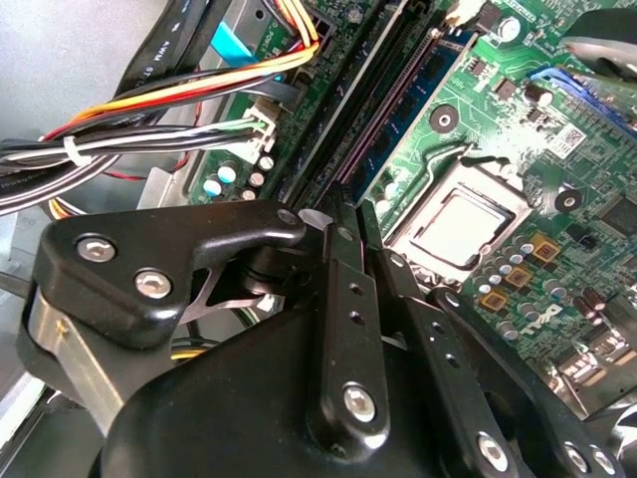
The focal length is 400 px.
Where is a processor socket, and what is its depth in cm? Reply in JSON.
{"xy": [454, 226], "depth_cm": 18.5}
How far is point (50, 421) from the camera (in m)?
0.21
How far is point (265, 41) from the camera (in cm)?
15.1
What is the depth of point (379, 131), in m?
0.16
